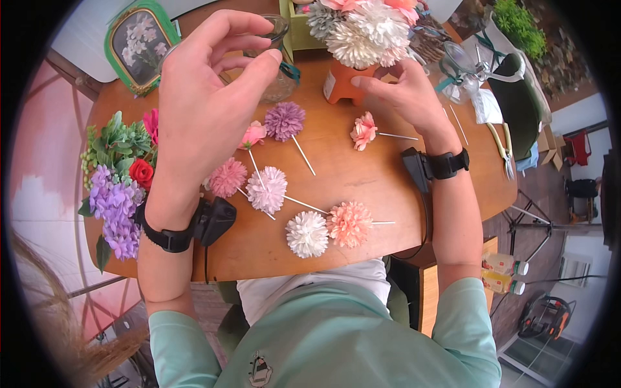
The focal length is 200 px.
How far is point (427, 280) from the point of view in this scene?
48.2 centimetres

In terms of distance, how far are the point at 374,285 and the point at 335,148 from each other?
0.38 metres

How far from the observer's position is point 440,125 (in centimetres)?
20.1

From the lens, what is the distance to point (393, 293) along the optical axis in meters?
0.51

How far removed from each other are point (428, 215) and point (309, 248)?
0.681ft

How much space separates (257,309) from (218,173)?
1.285ft

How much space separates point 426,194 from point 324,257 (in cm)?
19.7

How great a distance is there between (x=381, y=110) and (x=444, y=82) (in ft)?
0.41

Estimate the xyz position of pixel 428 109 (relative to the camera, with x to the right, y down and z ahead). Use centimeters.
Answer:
(14.2, -11.2, 19.9)

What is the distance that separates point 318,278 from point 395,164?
33.8cm

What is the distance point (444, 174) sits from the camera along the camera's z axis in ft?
0.76

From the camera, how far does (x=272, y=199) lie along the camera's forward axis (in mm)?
262

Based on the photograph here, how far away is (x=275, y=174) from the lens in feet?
0.88

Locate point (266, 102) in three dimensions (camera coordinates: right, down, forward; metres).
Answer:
(-0.081, -0.165, 0.303)

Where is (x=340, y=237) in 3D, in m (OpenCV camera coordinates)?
(0.034, 0.050, 0.263)

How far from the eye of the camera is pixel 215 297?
1.00 meters

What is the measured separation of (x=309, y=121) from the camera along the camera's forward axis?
0.32 m

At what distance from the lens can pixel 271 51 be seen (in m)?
0.12
